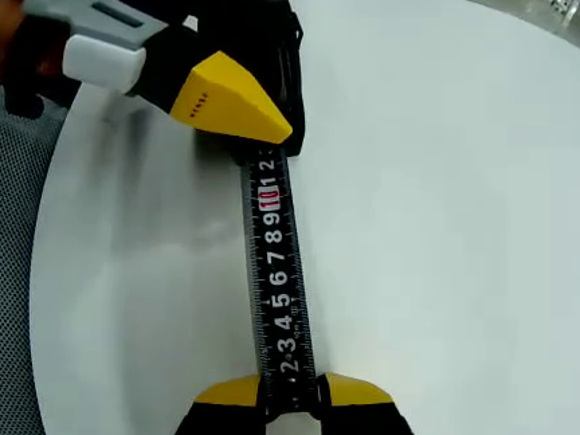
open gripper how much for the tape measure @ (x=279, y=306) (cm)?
about 2.2 cm
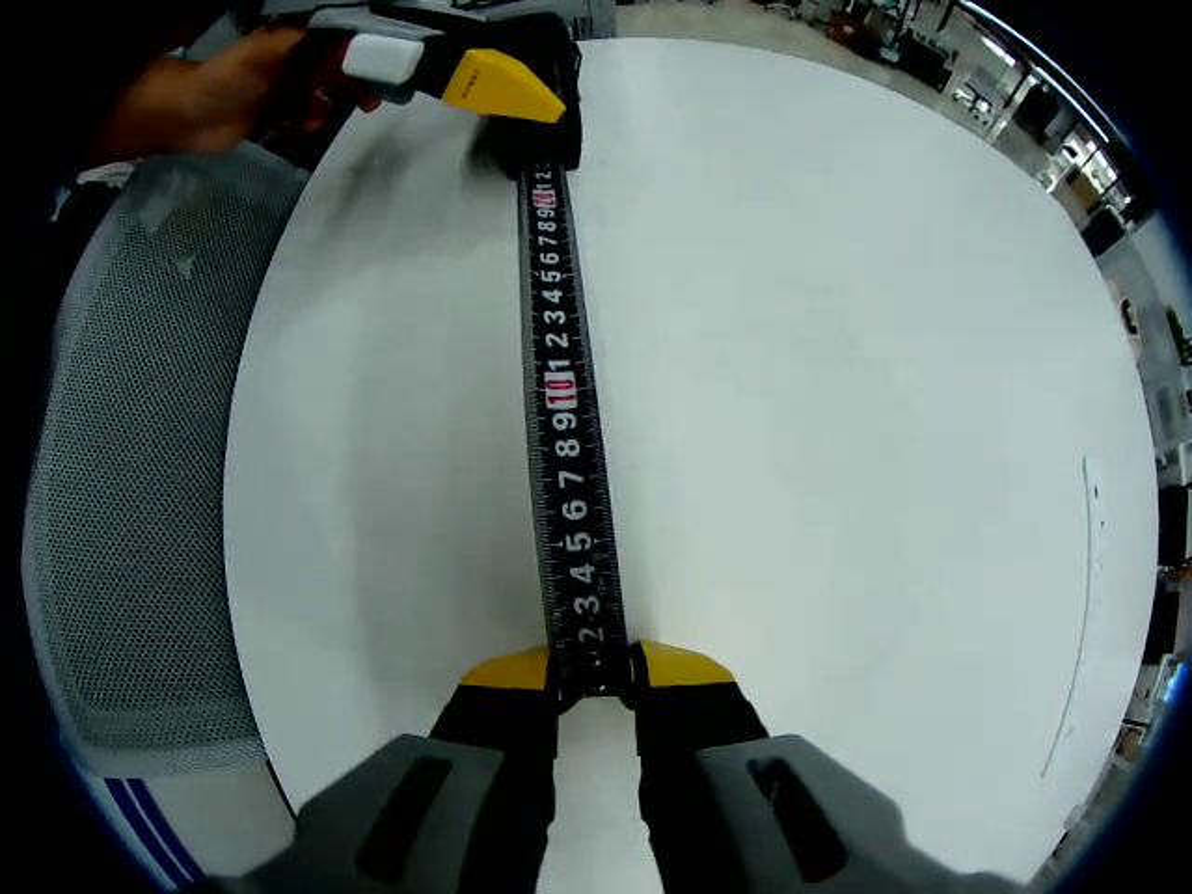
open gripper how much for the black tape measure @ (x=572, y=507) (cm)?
about 2.2 cm
